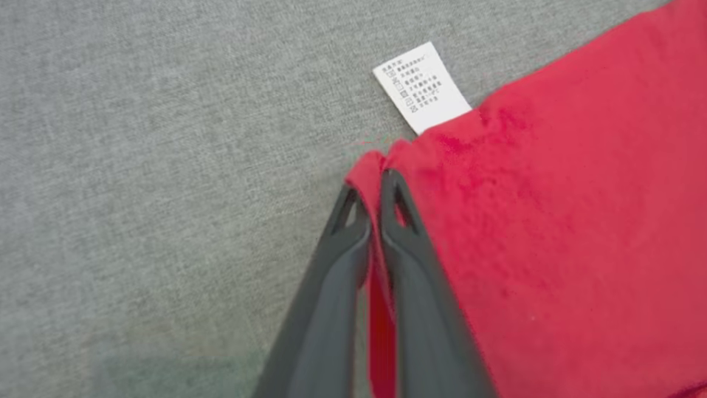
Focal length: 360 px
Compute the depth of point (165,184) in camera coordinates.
4.9 inches.
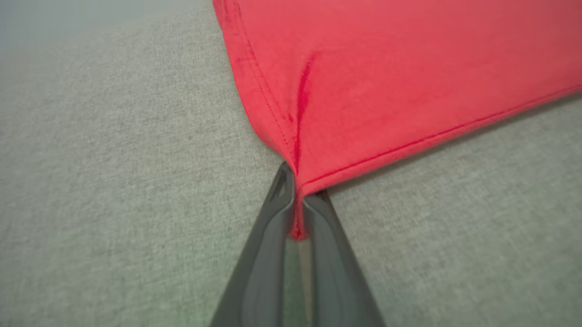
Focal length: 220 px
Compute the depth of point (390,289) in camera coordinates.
2.9 inches.
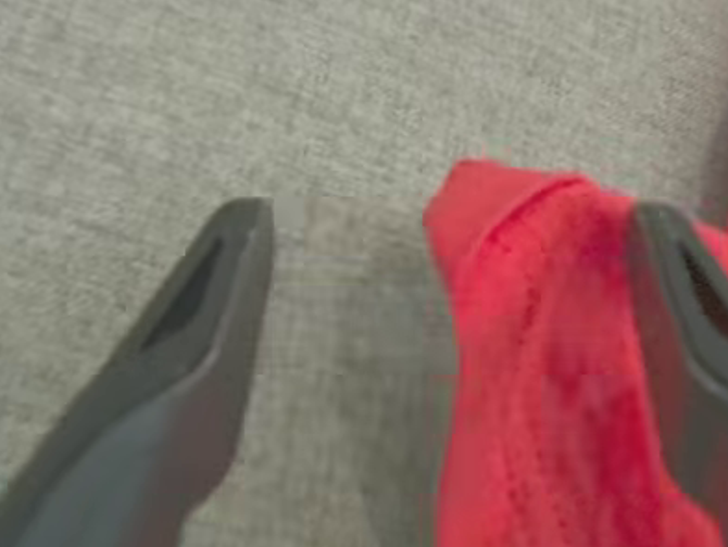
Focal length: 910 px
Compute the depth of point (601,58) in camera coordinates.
6.5 inches.
